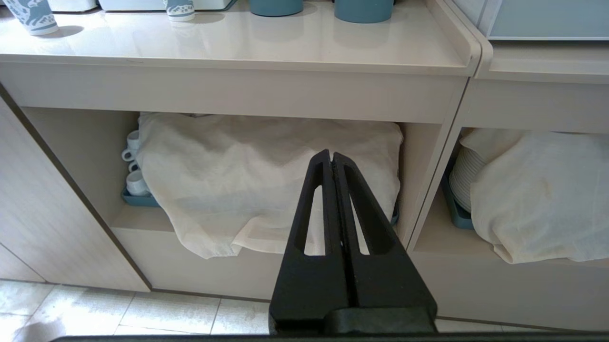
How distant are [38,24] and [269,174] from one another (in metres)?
0.534

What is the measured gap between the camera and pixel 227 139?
808 millimetres

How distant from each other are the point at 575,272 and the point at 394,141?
568mm

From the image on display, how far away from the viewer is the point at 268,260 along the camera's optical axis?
2.912 ft

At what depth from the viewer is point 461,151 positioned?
2.734 ft

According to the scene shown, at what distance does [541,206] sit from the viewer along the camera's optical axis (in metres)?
0.735

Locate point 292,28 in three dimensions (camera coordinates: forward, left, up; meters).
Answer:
(0.597, 0.022, 0.275)

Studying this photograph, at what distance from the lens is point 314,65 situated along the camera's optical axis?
0.480m

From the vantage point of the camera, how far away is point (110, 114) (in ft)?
2.778

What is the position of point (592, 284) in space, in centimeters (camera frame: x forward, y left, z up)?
(80.3, -75.5, -29.9)

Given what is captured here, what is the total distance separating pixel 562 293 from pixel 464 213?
0.351m

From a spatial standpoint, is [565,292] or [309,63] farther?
[565,292]

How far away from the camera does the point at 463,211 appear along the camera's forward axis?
2.785ft

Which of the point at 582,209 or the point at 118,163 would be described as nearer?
the point at 582,209

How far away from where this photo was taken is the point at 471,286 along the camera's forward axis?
2.850 feet

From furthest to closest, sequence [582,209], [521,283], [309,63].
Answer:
1. [521,283]
2. [582,209]
3. [309,63]

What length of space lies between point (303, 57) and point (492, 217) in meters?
0.629

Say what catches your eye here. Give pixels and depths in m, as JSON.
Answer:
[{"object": "white cloth", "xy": [266, 176], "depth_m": 0.786}]
